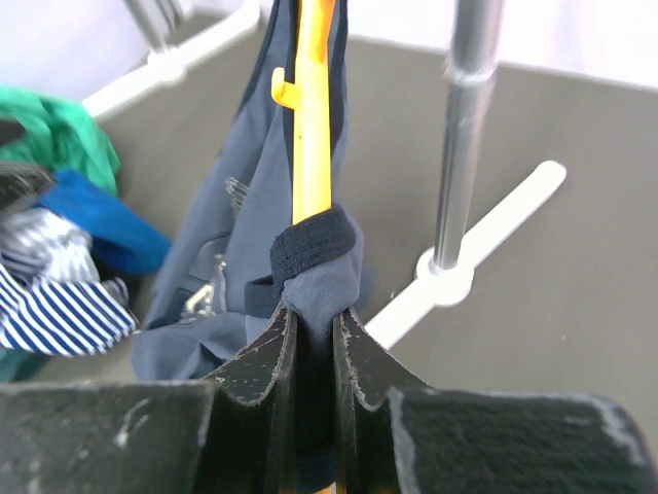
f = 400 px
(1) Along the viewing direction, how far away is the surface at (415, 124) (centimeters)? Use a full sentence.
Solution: From the viewpoint of this photo, the surface at (415, 124) is 55 cm away.
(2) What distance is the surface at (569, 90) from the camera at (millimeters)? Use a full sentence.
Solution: From the viewpoint of this photo, the surface at (569, 90) is 536 mm away.
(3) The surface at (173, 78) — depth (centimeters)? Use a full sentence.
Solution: The camera is separated from the surface at (173, 78) by 67 cm.
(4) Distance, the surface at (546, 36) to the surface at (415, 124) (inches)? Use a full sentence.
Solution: Going straight from the surface at (546, 36) to the surface at (415, 124) covers 8 in.
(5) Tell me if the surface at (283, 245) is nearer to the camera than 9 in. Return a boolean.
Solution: True
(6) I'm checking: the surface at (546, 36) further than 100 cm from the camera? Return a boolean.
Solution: False
